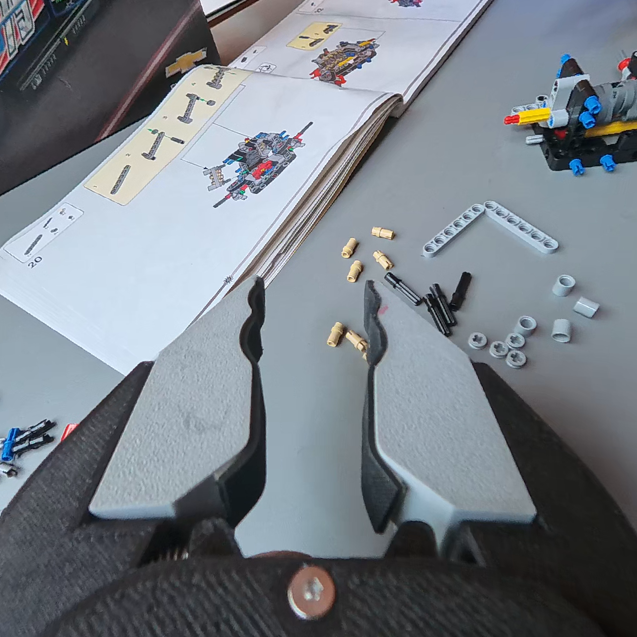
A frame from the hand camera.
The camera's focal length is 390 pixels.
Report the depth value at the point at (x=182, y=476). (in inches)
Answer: I'd say 3 inches.
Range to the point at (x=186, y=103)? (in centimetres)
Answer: It's about 33 centimetres away.
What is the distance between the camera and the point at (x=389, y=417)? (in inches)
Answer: It's about 3 inches away.
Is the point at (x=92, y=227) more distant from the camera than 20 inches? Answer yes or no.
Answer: no
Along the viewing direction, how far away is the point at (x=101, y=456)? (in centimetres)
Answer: I'd say 7 centimetres.
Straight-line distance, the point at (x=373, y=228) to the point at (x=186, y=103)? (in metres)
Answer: The distance is about 0.22 metres.
